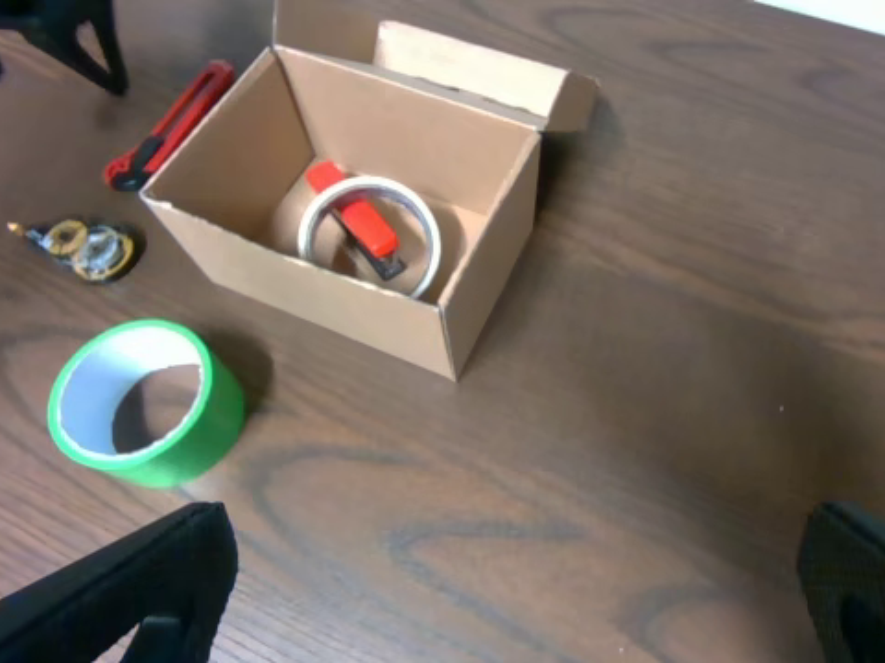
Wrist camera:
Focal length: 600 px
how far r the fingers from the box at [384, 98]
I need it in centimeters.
35.8

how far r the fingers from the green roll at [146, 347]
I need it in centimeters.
35.5

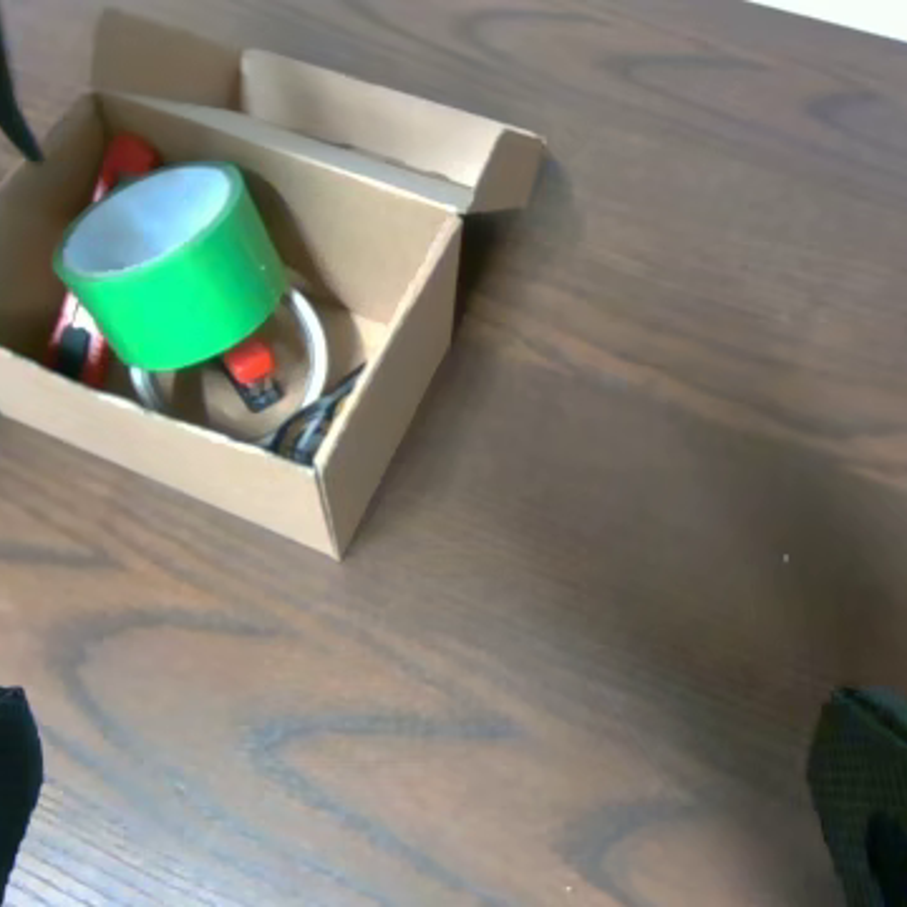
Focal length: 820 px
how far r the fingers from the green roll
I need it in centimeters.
27.0

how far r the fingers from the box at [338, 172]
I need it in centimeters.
31.0

